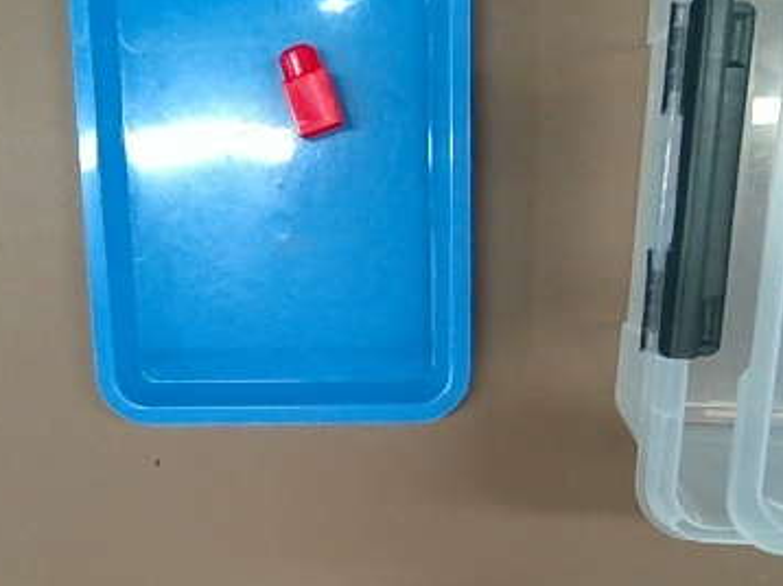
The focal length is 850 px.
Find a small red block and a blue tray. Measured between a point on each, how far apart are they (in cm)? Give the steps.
Small red block: pixel (311, 95), depth ≈ 55.7 cm
Blue tray: pixel (281, 276), depth ≈ 60.8 cm
Offset in the image plane ≈ 11.7 cm
Depth offset = 60.8 − 55.7 = 5.1 cm
Straight-line distance = √(offset in the image plane² + depth offset²) = √(11.7² + 5.1²) = 12.8 cm
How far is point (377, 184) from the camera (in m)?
0.594
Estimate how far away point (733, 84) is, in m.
0.410
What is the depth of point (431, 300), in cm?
60.4
